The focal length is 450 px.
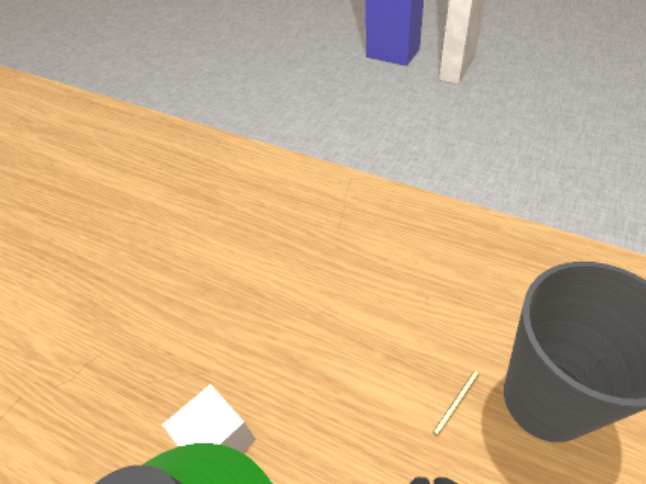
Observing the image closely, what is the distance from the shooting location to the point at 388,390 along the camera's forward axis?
27.4 cm

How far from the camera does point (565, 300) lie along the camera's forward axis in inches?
9.16

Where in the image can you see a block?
(209, 422)

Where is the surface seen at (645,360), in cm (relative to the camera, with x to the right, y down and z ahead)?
(16.3, 6.0, 21.0)

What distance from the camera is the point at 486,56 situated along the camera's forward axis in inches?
68.83

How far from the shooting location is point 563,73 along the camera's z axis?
64.30 inches

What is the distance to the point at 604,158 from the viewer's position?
51.78 inches

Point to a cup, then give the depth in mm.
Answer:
[596, 348], 242 mm

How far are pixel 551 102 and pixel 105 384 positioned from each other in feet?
5.420

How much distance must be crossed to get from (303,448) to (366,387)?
5.2cm

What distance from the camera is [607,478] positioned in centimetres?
22.9

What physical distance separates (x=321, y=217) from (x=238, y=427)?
18.9 centimetres

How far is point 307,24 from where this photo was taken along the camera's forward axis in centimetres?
202.3

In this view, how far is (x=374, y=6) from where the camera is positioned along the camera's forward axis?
1.642m

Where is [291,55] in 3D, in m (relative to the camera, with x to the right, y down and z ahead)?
(-0.122, -0.754, 1.858)
